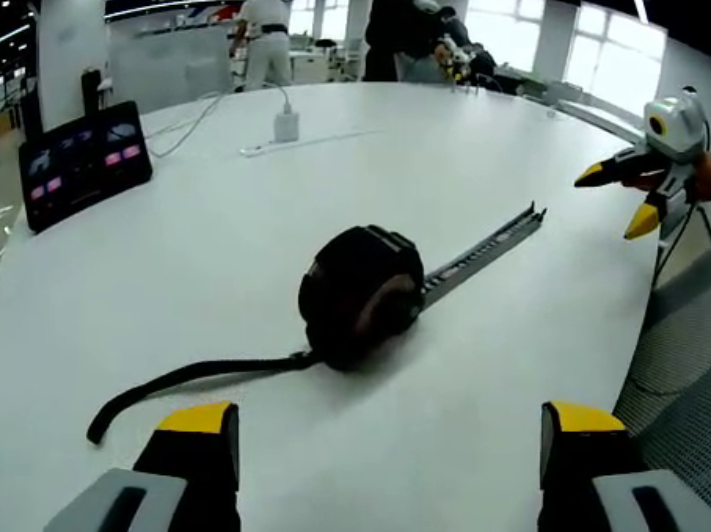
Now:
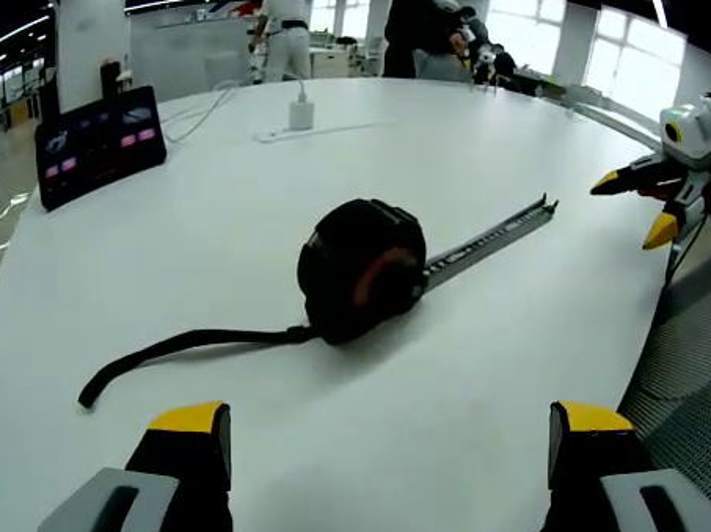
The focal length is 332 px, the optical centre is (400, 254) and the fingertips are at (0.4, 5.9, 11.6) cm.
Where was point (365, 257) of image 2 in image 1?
[366, 287]
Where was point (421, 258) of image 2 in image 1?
[419, 281]
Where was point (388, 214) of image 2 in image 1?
[387, 242]
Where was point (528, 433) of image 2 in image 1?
[523, 441]
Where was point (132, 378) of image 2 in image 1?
[139, 410]
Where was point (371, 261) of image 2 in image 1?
[373, 290]
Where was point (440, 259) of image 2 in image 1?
[434, 276]
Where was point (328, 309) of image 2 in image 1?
[330, 336]
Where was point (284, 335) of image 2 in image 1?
[287, 361]
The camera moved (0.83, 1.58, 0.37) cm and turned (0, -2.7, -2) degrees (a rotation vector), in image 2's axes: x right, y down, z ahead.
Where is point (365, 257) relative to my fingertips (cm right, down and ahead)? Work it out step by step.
In image 1: (366, 287)
Lens distortion: small
Without the rotation = (366, 287) rotated by (0, 2.7, 2) degrees = (381, 286)
Shift in y = 286 - 257 = 29 px
Pixels from centre = 286 - 254 = 32 px
Depth = (focal length * move down - pixels from centre * move ahead) / shift = (332 * 1.58 - 32 * 0.37) / 29 = (524.56 - 11.84) / 29 = 512.72 / 29 = 17.7 cm
Right of the camera = (x - centre x) * depth / focal length = (365 - 400) * 17.7 / 332 = -1.9 cm
Down from the camera = (y - centre y) * depth / focal length = (257 - 254) * 17.7 / 332 = 0.2 cm
Offset = (right, down, depth) - fingertips = (-1.9, 0.2, 17.7) - (0.4, 5.9, 11.6) = (-2.3, -5.7, 6.1) cm
If I closed now, would that point be between the fingertips? no
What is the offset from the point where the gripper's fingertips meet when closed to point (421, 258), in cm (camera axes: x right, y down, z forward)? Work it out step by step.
In image 1: (419, 281)
Lens distortion: small
Without the rotation = (419, 281) rotated by (0, 2.7, 2) degrees = (434, 282)
Shift in y = 282 - 258 = 24 px
Pixels from centre = 282 - 254 = 28 px
Depth = (focal length * move down - pixels from centre * move ahead) / shift = (332 * 1.58 - 28 * 0.37) / 24 = (524.56 - 10.36) / 24 = 514.2 / 24 = 21.4 cm
Right of the camera = (x - centre x) * depth / focal length = (421 - 400) * 21.4 / 332 = 1.4 cm
Down from the camera = (y - centre y) * depth / focal length = (258 - 254) * 21.4 / 332 = 0.3 cm
Offset = (right, down, depth) - fingertips = (1.4, 0.3, 21.4) - (0.4, 5.9, 11.6) = (1.0, -5.6, 9.8) cm
If I closed now, would that point be between the fingertips? no
